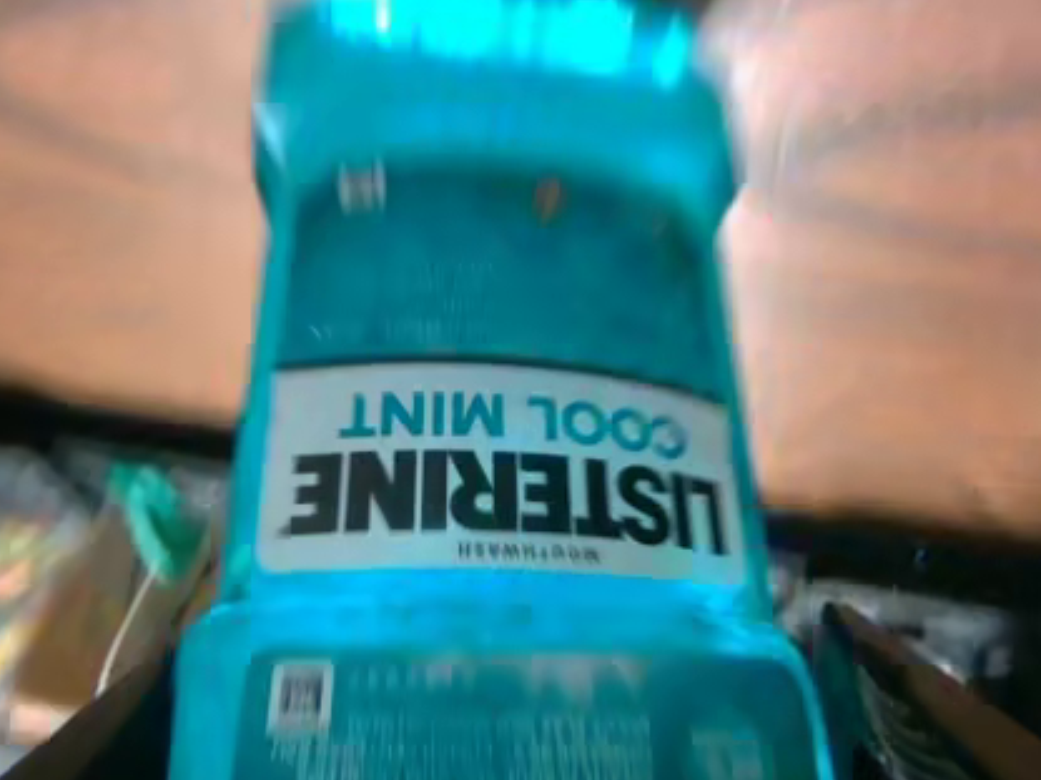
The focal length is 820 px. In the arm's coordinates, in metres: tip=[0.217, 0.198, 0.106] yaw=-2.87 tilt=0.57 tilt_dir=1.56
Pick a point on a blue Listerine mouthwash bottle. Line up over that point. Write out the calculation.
Blue Listerine mouthwash bottle: pixel (492, 319)
Going straight down, the gripper lands at: (597, 71)
Error right in the image ≈ -0.003 m
Error up in the image ≈ 0.040 m (measured parallel to the ground, though from here the point appears below the landing spot)
Image right, in the arm's axes = (cos(yaw), sin(yaw)) = (cos(-2.87), sin(-2.87)) = (-0.963, -0.268)
Image up, in the arm's axes = (-sin(yaw), cos(yaw)) = (0.268, -0.963)
Move = error right × image right + error up × image up = -0.003 × (-0.963, -0.268) + 0.040 × (0.268, -0.963) = (0.014, -0.038) m
New position = tip + move = (0.217, 0.198) + (0.014, -0.038) = (0.231, 0.160) m
Length of the move = √(0.014² + (-0.038)²) = 0.040 m
Lined up before the move (within 0.02 m)? 0.040 ≥ 0.02, so no
